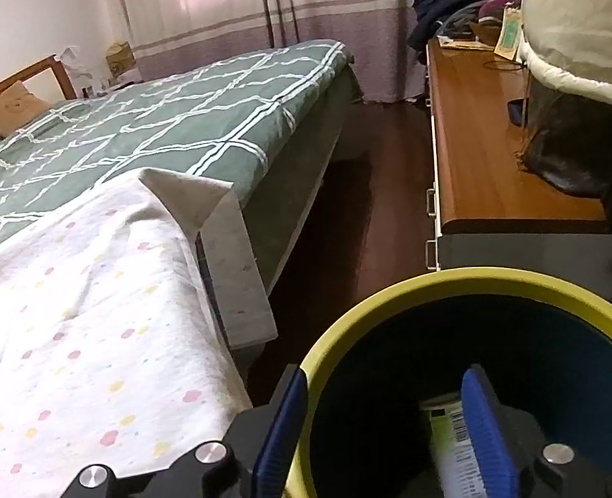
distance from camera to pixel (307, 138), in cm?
133.6 cm or so.
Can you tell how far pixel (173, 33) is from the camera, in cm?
It's roughly 280.2 cm from the lens.
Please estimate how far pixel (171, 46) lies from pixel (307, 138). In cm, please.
Roughly 226.6 cm in a straight line.
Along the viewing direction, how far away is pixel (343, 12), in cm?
Pixel (343, 12) sits about 243.4 cm away.
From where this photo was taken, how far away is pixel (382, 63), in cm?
Looks like 253.2 cm.
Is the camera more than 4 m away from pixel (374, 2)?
no
